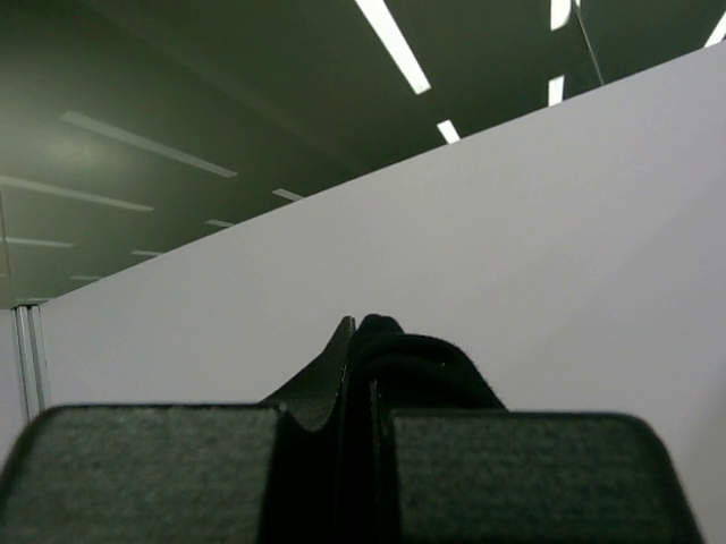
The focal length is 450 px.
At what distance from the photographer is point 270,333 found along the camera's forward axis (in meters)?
0.561

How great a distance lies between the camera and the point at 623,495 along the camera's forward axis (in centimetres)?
3.0

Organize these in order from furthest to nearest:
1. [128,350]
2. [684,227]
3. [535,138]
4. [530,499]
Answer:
1. [128,350]
2. [535,138]
3. [684,227]
4. [530,499]

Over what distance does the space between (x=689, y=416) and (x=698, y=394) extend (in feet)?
0.067

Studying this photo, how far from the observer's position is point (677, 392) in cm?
38.3

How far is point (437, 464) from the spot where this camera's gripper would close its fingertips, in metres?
0.118

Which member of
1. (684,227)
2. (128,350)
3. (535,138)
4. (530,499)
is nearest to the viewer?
(530,499)

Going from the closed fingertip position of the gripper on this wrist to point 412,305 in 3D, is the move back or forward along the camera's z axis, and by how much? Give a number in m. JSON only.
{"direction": "forward", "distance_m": 0.335}

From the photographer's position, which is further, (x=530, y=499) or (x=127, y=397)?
(x=127, y=397)

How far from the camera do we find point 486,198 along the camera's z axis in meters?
0.453

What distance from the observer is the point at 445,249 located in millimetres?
470

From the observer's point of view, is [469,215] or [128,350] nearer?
[469,215]

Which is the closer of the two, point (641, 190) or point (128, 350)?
point (641, 190)

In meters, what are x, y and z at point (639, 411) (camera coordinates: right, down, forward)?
(0.242, 0.122, 0.393)

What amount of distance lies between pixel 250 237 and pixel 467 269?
282mm

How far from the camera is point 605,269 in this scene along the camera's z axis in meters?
0.407

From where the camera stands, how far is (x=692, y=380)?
37.8cm

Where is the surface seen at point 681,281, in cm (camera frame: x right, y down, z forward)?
(27.3, 0.6, 38.2)

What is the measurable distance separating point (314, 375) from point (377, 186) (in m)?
0.423

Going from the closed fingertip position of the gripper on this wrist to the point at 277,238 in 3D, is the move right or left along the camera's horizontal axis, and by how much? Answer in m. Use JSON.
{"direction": "left", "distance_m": 0.112}

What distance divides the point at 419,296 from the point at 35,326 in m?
0.677

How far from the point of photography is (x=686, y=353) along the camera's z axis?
0.380m

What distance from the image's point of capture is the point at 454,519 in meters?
0.029

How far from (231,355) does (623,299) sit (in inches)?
18.09

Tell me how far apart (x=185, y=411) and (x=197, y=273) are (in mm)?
614

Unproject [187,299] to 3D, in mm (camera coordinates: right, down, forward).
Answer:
(-251, 34, 615)

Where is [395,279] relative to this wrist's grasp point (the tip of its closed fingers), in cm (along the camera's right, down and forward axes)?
(3.1, -1.2, 34.3)
